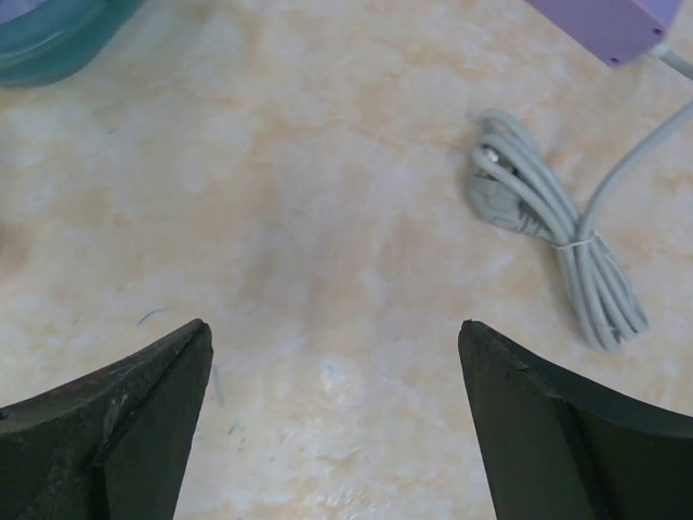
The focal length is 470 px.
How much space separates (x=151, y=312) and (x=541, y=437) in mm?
231

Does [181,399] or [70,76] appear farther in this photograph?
[70,76]

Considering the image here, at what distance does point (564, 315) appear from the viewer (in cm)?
31.9

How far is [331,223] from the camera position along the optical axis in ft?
0.95

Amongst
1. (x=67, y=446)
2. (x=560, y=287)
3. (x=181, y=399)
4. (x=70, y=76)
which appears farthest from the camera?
(x=560, y=287)

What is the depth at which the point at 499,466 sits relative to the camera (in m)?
0.11

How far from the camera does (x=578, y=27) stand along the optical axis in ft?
1.07

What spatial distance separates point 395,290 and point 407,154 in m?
0.09

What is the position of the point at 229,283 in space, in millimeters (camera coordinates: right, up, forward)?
(-69, -14, 275)

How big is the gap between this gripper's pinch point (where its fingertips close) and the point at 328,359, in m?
0.14

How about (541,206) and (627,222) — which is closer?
(541,206)

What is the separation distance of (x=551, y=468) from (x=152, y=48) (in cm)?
29.4

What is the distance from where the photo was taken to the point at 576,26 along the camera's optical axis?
324 millimetres

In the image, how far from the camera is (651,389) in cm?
32.9

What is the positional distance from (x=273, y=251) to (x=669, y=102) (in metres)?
0.32

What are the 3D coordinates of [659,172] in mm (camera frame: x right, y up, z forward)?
(233, 65, 343)

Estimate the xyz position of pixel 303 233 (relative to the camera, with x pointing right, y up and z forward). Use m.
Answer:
(-0.026, 0.016, 0.286)

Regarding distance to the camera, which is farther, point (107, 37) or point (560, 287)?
point (560, 287)

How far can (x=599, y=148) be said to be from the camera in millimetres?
334

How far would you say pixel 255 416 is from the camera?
0.27 meters

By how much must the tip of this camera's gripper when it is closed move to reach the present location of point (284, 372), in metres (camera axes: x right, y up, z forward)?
(-0.035, -0.045, 0.129)

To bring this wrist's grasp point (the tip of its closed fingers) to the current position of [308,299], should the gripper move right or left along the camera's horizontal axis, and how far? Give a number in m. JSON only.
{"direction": "left", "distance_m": 0.021}

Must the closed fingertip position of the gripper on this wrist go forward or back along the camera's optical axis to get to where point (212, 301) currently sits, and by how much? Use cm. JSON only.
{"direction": "forward", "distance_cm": 12.4}

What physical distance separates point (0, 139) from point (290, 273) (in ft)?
0.57

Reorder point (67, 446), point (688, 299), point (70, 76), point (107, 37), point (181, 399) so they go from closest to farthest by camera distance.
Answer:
point (67, 446), point (181, 399), point (107, 37), point (70, 76), point (688, 299)

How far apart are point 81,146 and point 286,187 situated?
0.12 m

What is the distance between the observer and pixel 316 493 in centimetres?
27.7
